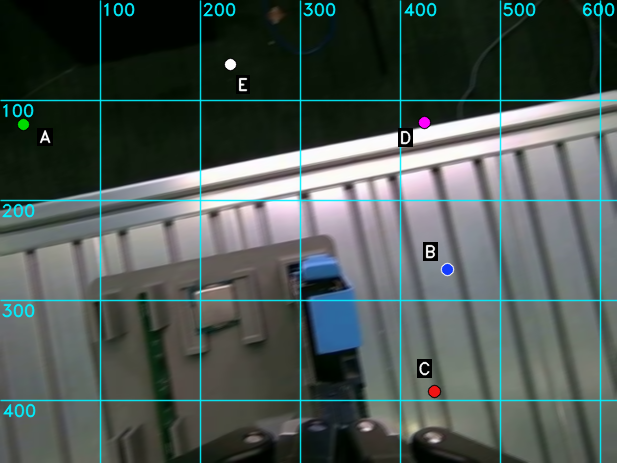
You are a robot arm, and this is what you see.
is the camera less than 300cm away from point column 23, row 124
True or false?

true

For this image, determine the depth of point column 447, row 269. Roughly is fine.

I'd say 33cm.

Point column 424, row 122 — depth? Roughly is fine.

Maybe 120cm.

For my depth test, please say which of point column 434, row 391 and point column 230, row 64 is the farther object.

Point column 230, row 64 lies farther out.

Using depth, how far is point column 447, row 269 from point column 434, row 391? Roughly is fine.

That's roughly 11cm.

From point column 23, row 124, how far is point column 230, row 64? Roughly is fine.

Approximately 65cm.

